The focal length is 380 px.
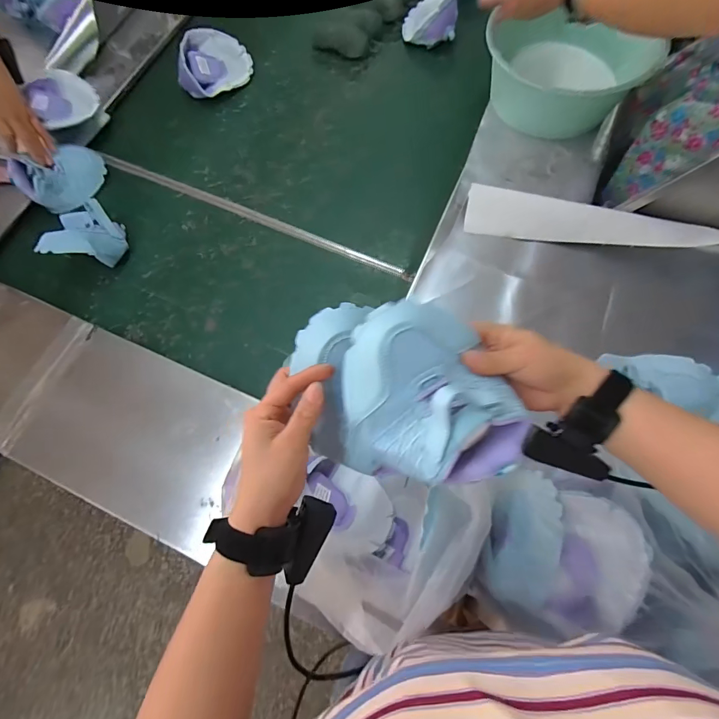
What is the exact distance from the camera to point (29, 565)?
4.058 feet

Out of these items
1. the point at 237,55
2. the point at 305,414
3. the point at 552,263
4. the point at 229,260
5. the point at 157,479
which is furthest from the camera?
the point at 237,55

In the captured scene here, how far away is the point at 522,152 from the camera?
0.776 meters

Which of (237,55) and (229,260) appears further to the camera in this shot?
(237,55)

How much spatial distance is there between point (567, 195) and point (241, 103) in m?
0.722

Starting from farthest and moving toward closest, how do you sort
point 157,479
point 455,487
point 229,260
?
point 229,260 → point 157,479 → point 455,487

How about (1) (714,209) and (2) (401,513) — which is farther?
(1) (714,209)

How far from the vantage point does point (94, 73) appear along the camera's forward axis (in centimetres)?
86.1

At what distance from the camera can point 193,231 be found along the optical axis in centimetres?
76.5

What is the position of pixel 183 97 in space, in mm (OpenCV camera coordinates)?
(-399, -593, 868)

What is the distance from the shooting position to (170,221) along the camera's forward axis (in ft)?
2.533

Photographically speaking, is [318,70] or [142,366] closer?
[142,366]

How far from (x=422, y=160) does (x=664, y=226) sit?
1.525 feet

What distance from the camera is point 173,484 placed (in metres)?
0.603

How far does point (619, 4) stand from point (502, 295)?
39.2 centimetres

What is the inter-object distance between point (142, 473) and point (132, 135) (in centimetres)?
73.5

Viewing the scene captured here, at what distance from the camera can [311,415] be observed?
30.4 cm

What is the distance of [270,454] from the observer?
0.968 ft

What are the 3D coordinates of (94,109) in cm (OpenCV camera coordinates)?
(-55.7, -52.5, 80.4)

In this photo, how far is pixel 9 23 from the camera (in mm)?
912

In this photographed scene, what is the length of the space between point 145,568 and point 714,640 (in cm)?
141.1

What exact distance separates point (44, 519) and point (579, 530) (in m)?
1.580

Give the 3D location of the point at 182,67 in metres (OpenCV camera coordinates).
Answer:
(-0.382, -0.630, 0.826)
